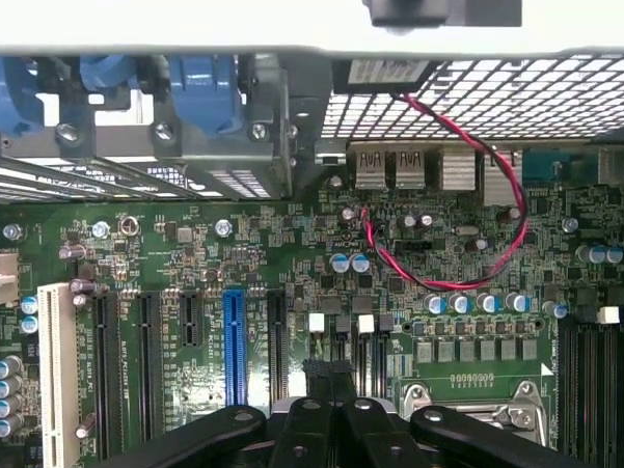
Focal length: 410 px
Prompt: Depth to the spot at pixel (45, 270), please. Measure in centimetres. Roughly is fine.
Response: 19

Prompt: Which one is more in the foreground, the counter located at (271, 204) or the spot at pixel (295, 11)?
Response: Not in frame

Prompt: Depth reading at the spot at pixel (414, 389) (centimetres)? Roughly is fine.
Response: 20

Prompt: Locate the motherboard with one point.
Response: (189, 260)

